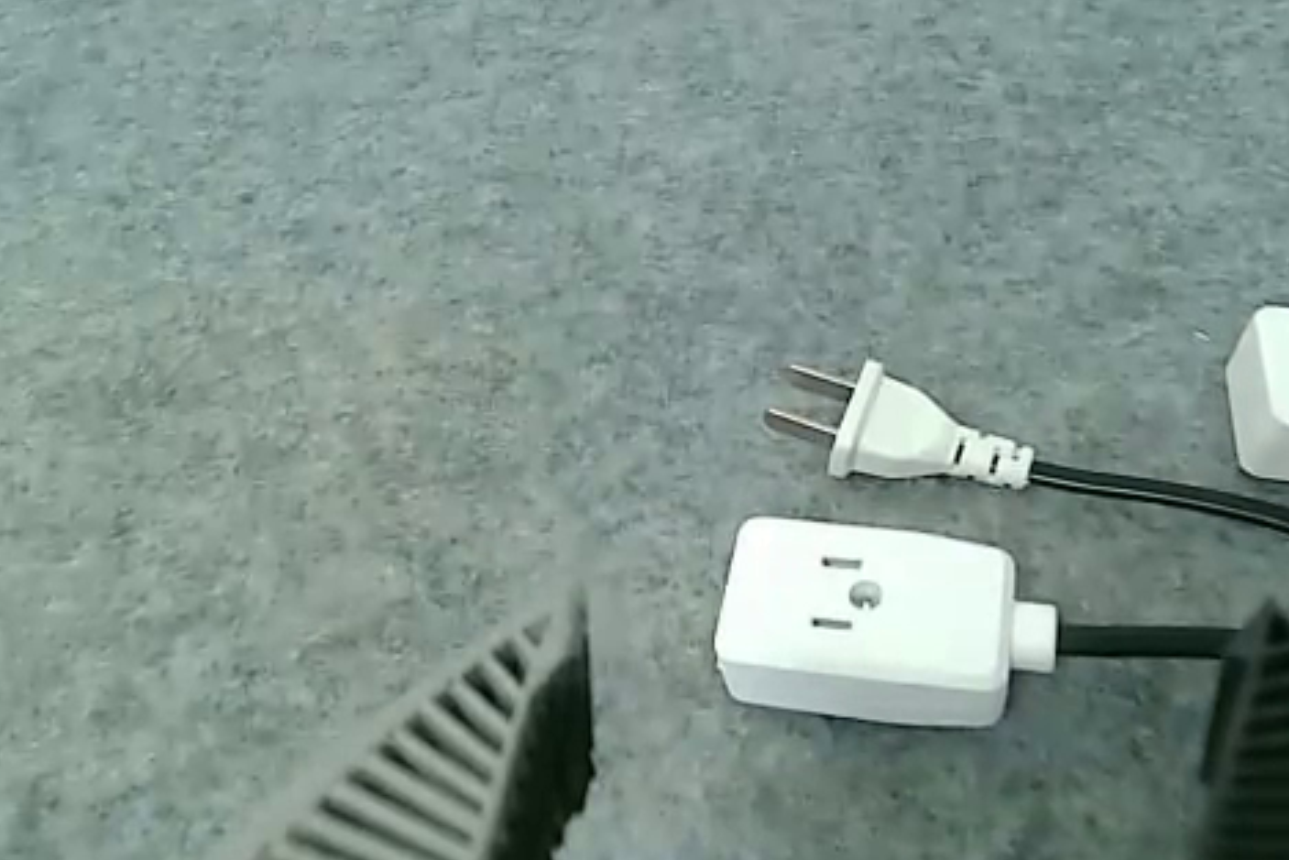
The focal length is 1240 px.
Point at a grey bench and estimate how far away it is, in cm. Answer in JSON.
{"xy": [259, 303], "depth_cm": 30.1}
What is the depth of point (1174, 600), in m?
0.23
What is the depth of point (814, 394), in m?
0.27
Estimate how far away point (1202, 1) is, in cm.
34.5
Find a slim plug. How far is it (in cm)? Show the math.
Position in the image: (878, 424)
Endpoints: (896, 478), (902, 382)
Span in pixels = √((902 − 896)² + (478 − 382)²) = 96 px
Actual span ≈ 2.0 cm
Distance = focal length × actual span / span in pixels = 1240 × 2.0 / 96 = 25.8 cm
